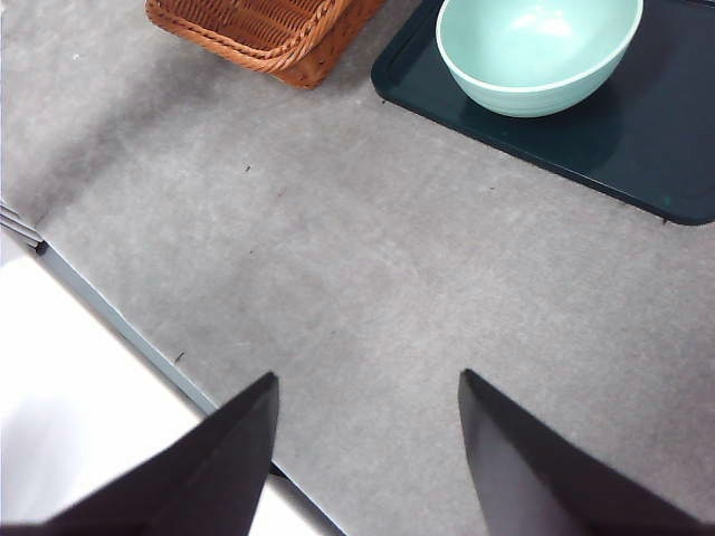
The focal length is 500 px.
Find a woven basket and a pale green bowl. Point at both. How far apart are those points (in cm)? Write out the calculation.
Woven basket: pixel (269, 31), depth ≈ 45.7 cm
Pale green bowl: pixel (536, 50), depth ≈ 36.3 cm
Difference in the image plane ≈ 21.7 cm
Depth difference = 45.7 - 36.3 = 9.4 cm
Straight-line distance = √(difference in the image plane² + depth difference²) = √(21.7² + 9.4²) = 23.6 cm
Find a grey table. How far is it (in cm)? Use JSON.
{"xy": [369, 280], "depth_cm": 33.9}
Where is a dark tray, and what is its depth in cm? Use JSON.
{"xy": [648, 146], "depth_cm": 31.3}
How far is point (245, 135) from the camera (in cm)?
42.7
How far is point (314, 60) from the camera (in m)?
0.393
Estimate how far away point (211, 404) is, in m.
0.342
